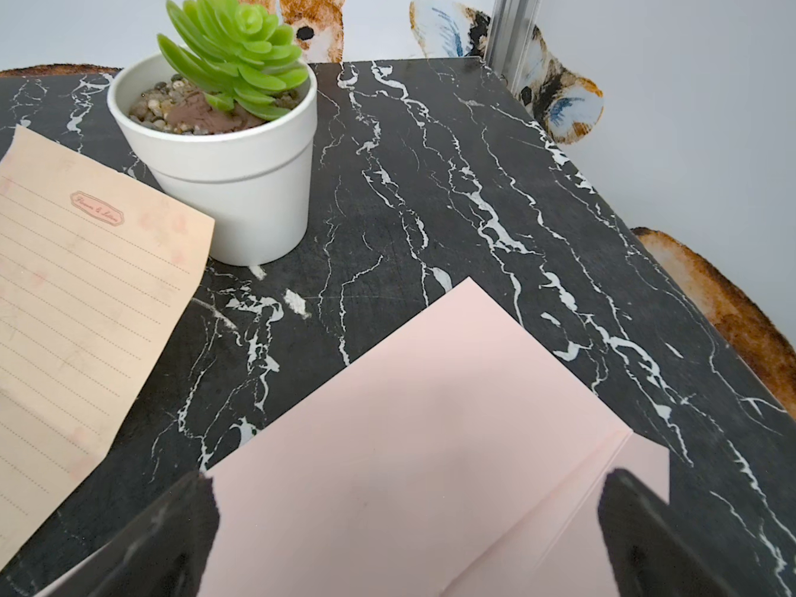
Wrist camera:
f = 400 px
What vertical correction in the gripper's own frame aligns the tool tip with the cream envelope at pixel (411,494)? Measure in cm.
The gripper's vertical error to the cream envelope at pixel (411,494), expressed in its own frame, is 6.6 cm down.
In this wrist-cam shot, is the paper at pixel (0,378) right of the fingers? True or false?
false
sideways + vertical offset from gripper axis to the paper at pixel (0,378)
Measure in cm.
The in-plane displacement from the gripper axis to the paper at pixel (0,378) amounts to 18.3 cm to the left and 3.4 cm down.
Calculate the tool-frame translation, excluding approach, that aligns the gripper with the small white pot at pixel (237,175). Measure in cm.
It's 7.7 cm to the left and 4.1 cm up in the gripper's frame.
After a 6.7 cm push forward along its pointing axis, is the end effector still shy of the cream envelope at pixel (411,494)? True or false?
false
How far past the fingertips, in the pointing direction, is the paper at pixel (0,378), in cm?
Approximately 7.3 cm.
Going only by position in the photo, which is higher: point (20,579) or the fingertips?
In the photo, the fingertips appear higher than point (20,579).
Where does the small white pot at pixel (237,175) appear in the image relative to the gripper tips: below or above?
In the image, the small white pot at pixel (237,175) is above the gripper tips.
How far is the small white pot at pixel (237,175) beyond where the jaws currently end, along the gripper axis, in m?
That'd be 0.111 m.
